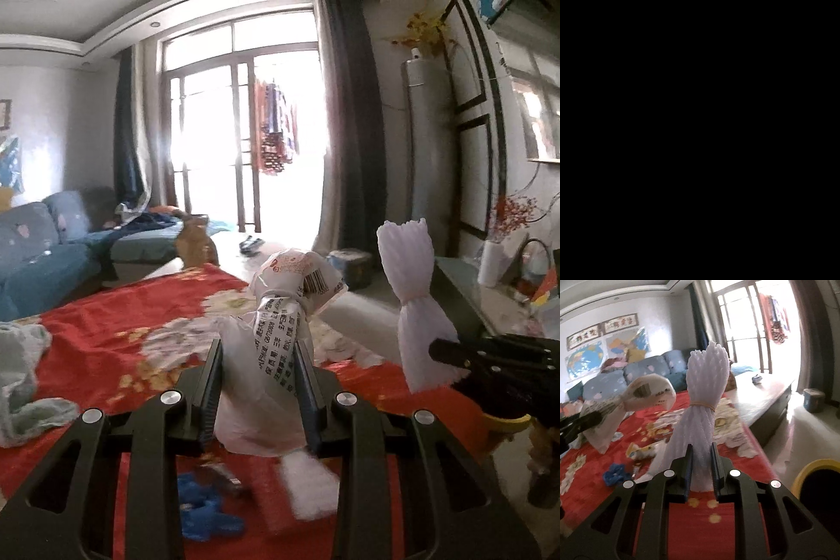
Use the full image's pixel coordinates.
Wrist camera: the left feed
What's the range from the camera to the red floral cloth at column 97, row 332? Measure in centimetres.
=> Roughly 41.0 cm.
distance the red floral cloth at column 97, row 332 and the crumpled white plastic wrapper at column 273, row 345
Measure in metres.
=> Roughly 0.461 m.
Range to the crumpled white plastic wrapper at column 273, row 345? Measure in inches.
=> Roughly 4.4 in.
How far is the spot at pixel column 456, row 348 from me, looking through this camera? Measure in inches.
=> Roughly 6.7 in.
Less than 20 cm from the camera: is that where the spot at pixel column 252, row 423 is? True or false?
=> True.
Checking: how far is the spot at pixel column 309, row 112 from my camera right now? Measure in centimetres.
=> Roughly 238.3 cm.
